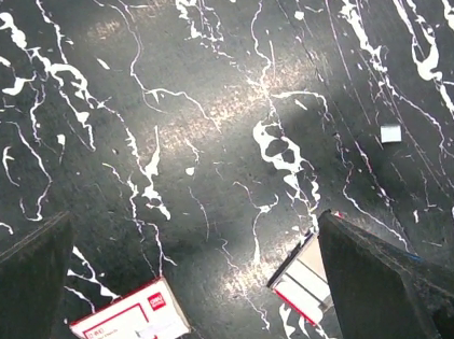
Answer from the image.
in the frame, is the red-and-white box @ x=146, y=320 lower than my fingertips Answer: yes
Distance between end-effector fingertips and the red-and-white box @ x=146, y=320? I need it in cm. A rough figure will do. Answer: 15
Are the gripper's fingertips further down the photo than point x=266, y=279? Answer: no
